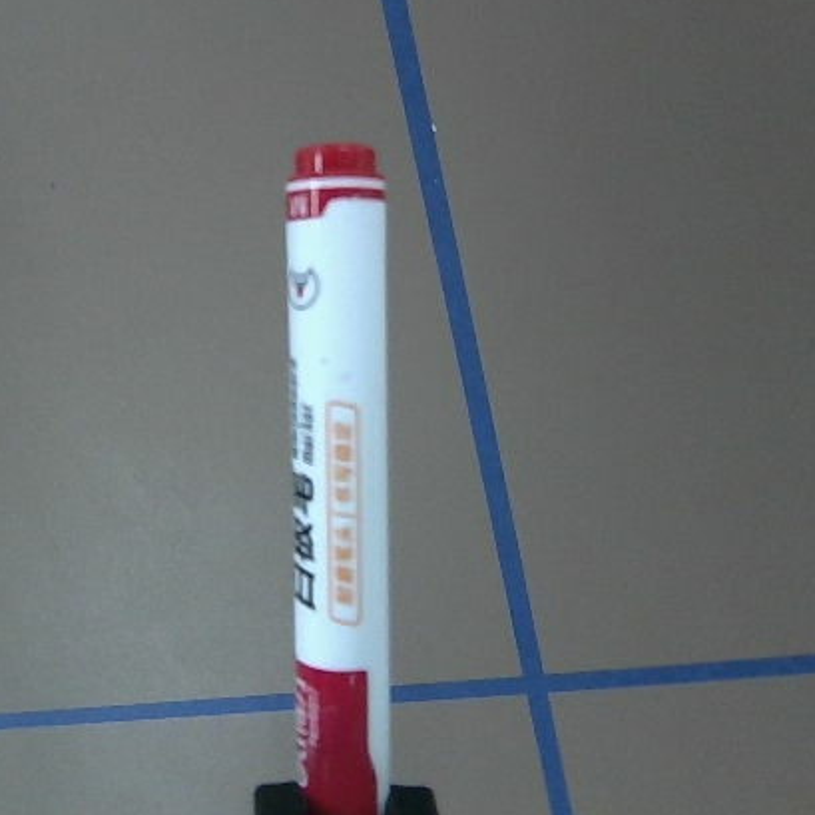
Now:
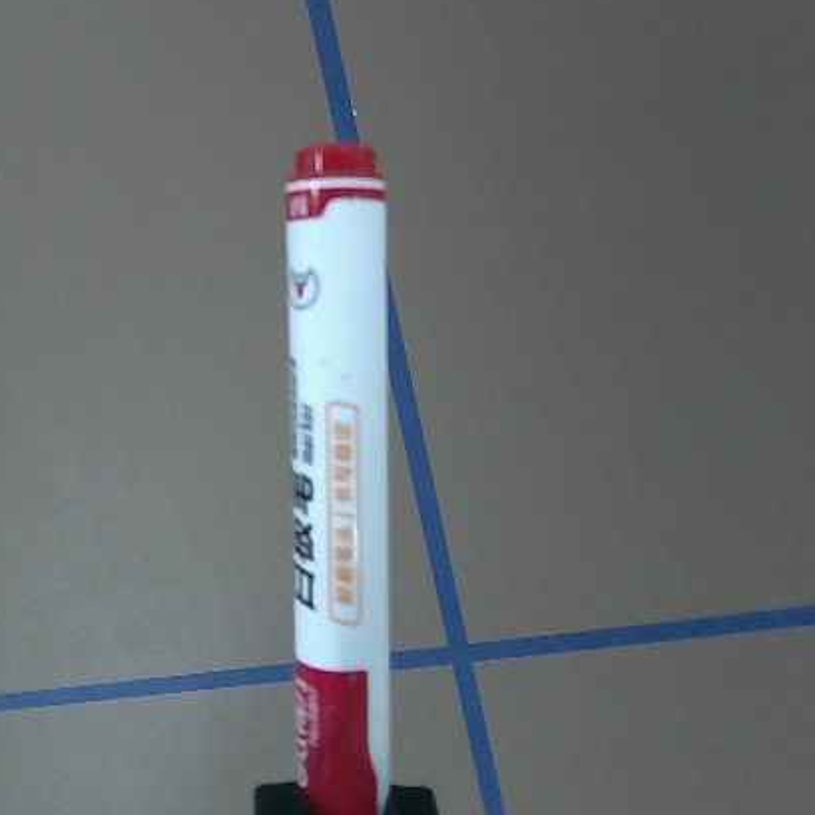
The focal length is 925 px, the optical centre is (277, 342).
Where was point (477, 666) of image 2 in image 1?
[553, 698]
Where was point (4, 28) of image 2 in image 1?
[62, 39]
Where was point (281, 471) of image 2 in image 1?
hidden
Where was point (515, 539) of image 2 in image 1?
[594, 570]
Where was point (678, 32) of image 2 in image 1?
[789, 43]
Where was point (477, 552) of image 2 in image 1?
[554, 583]
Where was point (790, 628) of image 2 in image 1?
out of view
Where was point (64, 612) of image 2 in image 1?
[125, 632]
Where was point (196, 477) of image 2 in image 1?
[260, 501]
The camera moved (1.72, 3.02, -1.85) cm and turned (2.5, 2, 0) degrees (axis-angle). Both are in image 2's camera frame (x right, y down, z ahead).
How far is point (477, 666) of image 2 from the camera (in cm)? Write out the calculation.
In image 1: (553, 698)
Lens distortion: small
Corrected for the turn = (553, 698) rotated by (-2.5, -2, 0) degrees = (523, 741)
Parallax in y = 741 − 666 = 75 px
Pixels from centre = 741 − 342 = 399 px
Depth = (focal length × move down − pixels from centre × move ahead) / parallax = (925 × 3.02 − 399 × (-1.85)) / 75 = (2793.5 − (-738.15)) / 75 = 3531.65 / 75 = 47.1 cm
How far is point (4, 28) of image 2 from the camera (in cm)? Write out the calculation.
In image 1: (62, 39)
Lens distortion: small
Corrected for the turn = (62, 39) rotated by (-2.5, -2, 0) degrees = (31, 81)
Parallax in y = 81 − 28 = 53 px
Pixels from centre = 81 − 342 = -261 px
Depth = (focal length × move down − pixels from centre × move ahead) / parallax = (925 × 3.02 − (-261) × (-1.85)) / 53 = (2793.5 − 482.85) / 53 = 2310.65 / 53 = 43.6 cm
